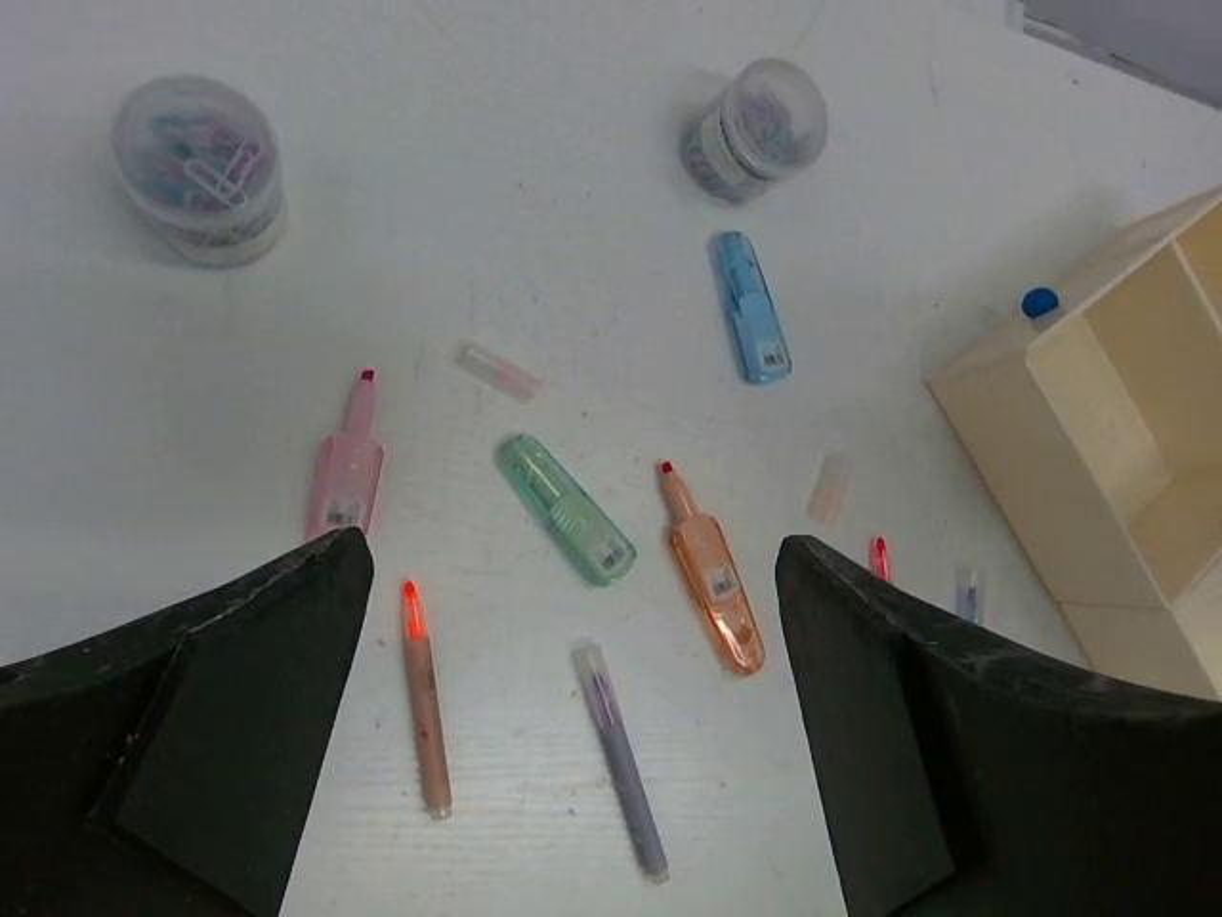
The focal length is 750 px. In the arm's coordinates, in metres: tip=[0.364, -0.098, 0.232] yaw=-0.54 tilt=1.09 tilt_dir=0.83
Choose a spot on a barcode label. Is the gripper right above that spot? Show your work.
Barcode label: pixel (722, 583)
Spot straight below the gripper: (423, 573)
Error right in the image: about 0.148 m
Error up in the image: about -0.004 m
Image right, in the arm's axes = (cos(yaw), sin(yaw)) = (cos(-0.54), sin(-0.54)) = (0.858, -0.514)
Image up, in the arm's axes = (-sin(yaw), cos(yaw)) = (0.514, 0.858)
Move = error right * image right + error up * image up = 0.148 * (0.858, -0.514) + (-0.004) * (0.514, 0.858) = (0.125, -0.080) m
Target = tip + move = (0.364, -0.098) + (0.125, -0.080) = (0.489, -0.178) m
Distance to move = sqrt(0.125^2 + (-0.080)^2) = 0.148 m
Lined up (within 0.02 m)? 0.148 >= 0.02, so no
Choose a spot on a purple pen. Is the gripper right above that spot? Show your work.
Purple pen: pixel (587, 658)
Spot straight below the gripper: (423, 573)
Error right in the image: about 0.079 m
Error up in the image: about -0.040 m
Image right, in the arm's axes = (cos(yaw), sin(yaw)) = (cos(-0.54), sin(-0.54)) = (0.858, -0.514)
Image up, in the arm's axes = (-sin(yaw), cos(yaw)) = (0.514, 0.858)
Move = error right * image right + error up * image up = 0.079 * (0.858, -0.514) + (-0.040) * (0.514, 0.858) = (0.047, -0.075) m
Target = tip + move = (0.364, -0.098) + (0.047, -0.075) = (0.411, -0.173) m
Distance to move = sqrt(0.047^2 + (-0.075)^2) = 0.089 m
Lined up (within 0.02 m)? 0.089 >= 0.02, so no
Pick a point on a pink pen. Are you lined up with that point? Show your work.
Pink pen: pixel (350, 457)
Spot straight below the gripper: (423, 573)
Error right in the image: about -0.036 m
Error up in the image: about 0.050 m
Image right, in the arm's axes = (cos(yaw), sin(yaw)) = (cos(-0.54), sin(-0.54)) = (0.858, -0.514)
Image up, in the arm's axes = (-sin(yaw), cos(yaw)) = (0.514, 0.858)
Move = error right * image right + error up * image up = -0.036 * (0.858, -0.514) + 0.050 * (0.514, 0.858) = (-0.005, 0.061) m
Target = tip + move = (0.364, -0.098) + (-0.005, 0.061) = (0.359, -0.037) m
Distance to move = sqrt((-0.005)^2 + 0.061^2) = 0.061 m
Lined up (within 0.02 m)? 0.061 >= 0.02, so no
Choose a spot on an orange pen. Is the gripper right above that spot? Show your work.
Orange pen: pixel (697, 539)
Spot straight below the gripper: (423, 573)
Error right in the image: about 0.135 m
Error up in the image: about 0.018 m
Image right, in the arm's axes = (cos(yaw), sin(yaw)) = (cos(-0.54), sin(-0.54)) = (0.858, -0.514)
Image up, in the arm's axes = (-sin(yaw), cos(yaw)) = (0.514, 0.858)
Move = error right * image right + error up * image up = 0.135 * (0.858, -0.514) + 0.018 * (0.514, 0.858) = (0.125, -0.054) m
Target = tip + move = (0.364, -0.098) + (0.125, -0.054) = (0.489, -0.152) m
Distance to move = sqrt(0.125^2 + (-0.054)^2) = 0.136 m
Lined up (within 0.02 m)? 0.136 >= 0.02, so no
